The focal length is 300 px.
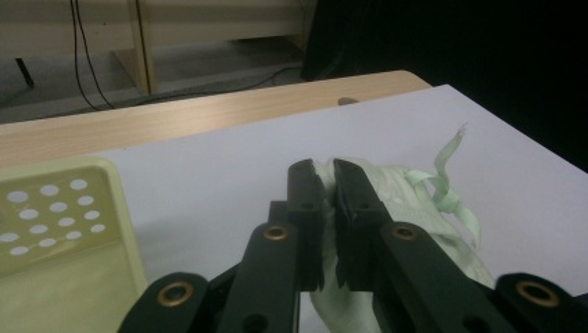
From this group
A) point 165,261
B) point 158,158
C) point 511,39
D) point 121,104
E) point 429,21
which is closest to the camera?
point 165,261

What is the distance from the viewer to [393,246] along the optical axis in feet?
0.214

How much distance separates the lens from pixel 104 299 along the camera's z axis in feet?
0.682

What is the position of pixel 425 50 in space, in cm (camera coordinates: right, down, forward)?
(51.4, -45.8, 118.0)

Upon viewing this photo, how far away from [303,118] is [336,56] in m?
1.242

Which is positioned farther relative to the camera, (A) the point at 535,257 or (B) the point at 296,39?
(B) the point at 296,39

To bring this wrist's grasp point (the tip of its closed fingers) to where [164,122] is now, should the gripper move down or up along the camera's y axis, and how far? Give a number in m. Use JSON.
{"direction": "up", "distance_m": 0.064}

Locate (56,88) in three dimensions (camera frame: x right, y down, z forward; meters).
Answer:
(-1.074, -0.355, 1.345)

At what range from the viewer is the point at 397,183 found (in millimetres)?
133

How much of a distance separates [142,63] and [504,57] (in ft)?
4.596

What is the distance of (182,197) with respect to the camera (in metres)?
0.285

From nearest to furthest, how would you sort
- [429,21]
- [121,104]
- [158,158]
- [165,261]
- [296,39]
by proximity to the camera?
[165,261]
[158,158]
[429,21]
[121,104]
[296,39]

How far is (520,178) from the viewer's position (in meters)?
0.430

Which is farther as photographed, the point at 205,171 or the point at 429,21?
the point at 429,21

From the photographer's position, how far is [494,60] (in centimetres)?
92.9

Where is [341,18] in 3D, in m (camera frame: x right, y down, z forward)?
(0.222, -0.697, 1.410)

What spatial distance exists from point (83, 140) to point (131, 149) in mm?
70

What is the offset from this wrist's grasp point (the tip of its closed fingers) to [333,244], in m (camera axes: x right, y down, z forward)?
(0.003, 0.017, -0.020)

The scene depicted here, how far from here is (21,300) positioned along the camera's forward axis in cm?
19.7

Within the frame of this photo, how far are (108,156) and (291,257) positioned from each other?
30.4 centimetres

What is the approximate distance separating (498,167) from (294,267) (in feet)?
1.575

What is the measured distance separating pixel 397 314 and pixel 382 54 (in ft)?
4.963

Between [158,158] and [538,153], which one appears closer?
[158,158]

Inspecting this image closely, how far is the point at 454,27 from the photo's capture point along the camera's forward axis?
3.435 ft

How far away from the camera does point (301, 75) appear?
5.493ft

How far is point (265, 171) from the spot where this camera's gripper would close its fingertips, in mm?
223

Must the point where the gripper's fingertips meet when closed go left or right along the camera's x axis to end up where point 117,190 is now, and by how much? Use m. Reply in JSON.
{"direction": "left", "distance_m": 0.115}
